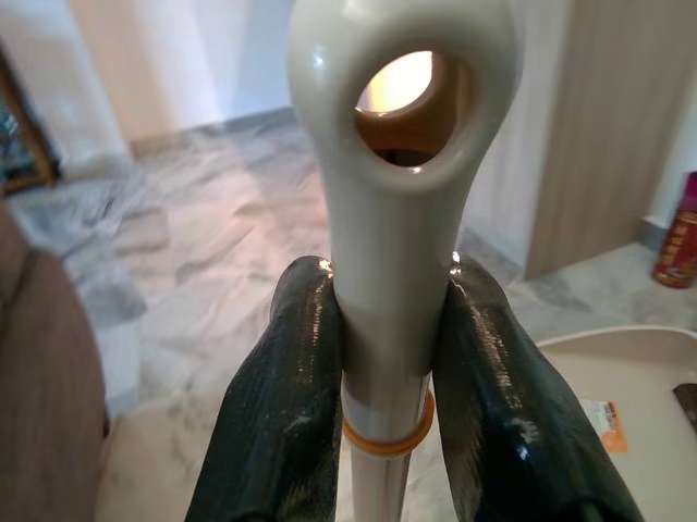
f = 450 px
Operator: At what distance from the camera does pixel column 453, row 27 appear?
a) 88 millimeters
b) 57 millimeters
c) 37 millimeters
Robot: b) 57 millimeters
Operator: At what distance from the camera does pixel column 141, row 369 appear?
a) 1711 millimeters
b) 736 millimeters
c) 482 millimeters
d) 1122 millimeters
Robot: d) 1122 millimeters
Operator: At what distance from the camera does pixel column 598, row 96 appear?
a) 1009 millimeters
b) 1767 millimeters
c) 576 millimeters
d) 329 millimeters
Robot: a) 1009 millimeters
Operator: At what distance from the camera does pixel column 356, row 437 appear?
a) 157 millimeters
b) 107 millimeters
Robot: b) 107 millimeters
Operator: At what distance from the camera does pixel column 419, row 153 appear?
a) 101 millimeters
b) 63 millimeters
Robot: b) 63 millimeters
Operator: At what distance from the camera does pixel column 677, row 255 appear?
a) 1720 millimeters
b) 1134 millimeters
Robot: b) 1134 millimeters
